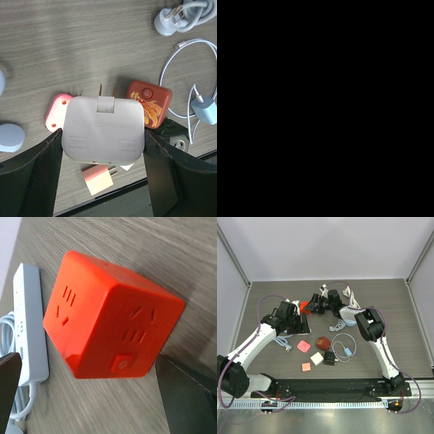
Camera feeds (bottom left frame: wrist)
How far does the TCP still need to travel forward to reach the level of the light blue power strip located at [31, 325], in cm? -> 11.7cm
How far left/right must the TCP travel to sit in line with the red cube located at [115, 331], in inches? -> 0.6in to the right
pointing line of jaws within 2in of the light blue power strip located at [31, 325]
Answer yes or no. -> no
